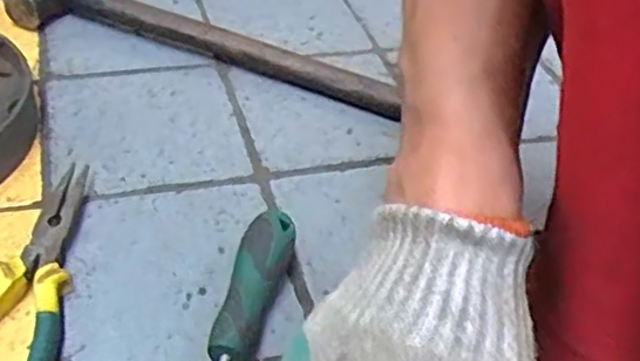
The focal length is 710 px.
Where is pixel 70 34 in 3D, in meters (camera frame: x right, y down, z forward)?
(-0.226, -0.132, 0.632)

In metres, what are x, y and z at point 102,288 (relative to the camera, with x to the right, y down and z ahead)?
(-0.134, 0.067, 0.429)

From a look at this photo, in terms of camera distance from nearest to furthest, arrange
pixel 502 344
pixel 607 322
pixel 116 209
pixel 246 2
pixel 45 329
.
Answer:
pixel 502 344, pixel 607 322, pixel 45 329, pixel 116 209, pixel 246 2

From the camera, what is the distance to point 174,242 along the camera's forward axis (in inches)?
18.23

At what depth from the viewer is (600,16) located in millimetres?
195

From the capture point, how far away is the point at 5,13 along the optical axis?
0.642 m

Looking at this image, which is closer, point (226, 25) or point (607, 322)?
point (607, 322)

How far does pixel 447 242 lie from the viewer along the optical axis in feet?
0.805

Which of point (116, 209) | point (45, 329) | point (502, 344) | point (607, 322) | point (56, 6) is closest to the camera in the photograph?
point (502, 344)

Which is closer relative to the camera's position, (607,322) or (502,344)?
(502,344)

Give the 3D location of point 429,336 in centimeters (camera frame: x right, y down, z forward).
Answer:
(3.6, 5.1, 23.2)

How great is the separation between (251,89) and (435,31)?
1.079 ft

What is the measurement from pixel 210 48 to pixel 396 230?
41.2 centimetres

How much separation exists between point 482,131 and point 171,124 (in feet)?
1.136

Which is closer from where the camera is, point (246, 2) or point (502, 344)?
point (502, 344)

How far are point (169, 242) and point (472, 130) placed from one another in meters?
0.262

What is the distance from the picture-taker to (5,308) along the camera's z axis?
0.400 m

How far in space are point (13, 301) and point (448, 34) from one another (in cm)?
29.0

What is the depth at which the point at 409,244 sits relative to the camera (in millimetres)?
252

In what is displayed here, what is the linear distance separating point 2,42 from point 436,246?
0.440m

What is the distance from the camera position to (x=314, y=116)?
1.920 ft

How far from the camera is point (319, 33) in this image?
685 mm

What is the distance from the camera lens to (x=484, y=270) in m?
0.244
